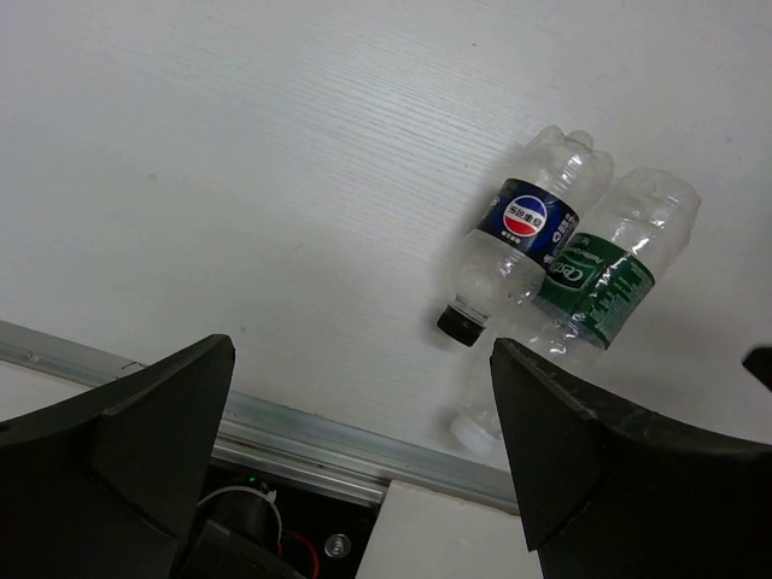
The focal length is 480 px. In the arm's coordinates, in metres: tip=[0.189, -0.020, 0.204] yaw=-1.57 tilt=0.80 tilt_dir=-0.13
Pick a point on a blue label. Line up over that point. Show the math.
Blue label: pixel (526, 216)
Where the gripper would land: (334, 292)
Offset right in the picture ≈ 0.121 m
Offset up in the picture ≈ 0.052 m
Picture right, in the arm's axes = (cos(yaw), sin(yaw)) = (cos(-1.57), sin(-1.57)) = (0.001, -1.000)
Picture up, in the arm's axes = (-sin(yaw), cos(yaw)) = (1.000, 0.001)
Move = offset right * picture right + offset up * picture up = 0.121 * (0.001, -1.000) + 0.052 * (1.000, 0.001) = (0.052, -0.121) m
New position = tip + move = (0.189, -0.020) + (0.052, -0.121) = (0.241, -0.141) m
Length of the move = sqrt(0.052^2 + (-0.121)^2) = 0.132 m
Lined up before the move (within 0.02 m)? 0.132 >= 0.02, so no
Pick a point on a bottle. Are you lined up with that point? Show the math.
Bottle: pixel (499, 264)
Where the gripper would land: (334, 292)
Offset right in the picture ≈ 0.106 m
Offset up in the picture ≈ 0.021 m
Picture right, in the arm's axes = (cos(yaw), sin(yaw)) = (cos(-1.57), sin(-1.57)) = (0.001, -1.000)
Picture up, in the arm's axes = (-sin(yaw), cos(yaw)) = (1.000, 0.001)
Move = offset right * picture right + offset up * picture up = 0.106 * (0.001, -1.000) + 0.021 * (1.000, 0.001) = (0.021, -0.106) m
New position = tip + move = (0.189, -0.020) + (0.021, -0.106) = (0.210, -0.126) m
Length of the move = sqrt(0.021^2 + (-0.106)^2) = 0.108 m
Lined up (within 0.02 m)? 0.108 >= 0.02, so no
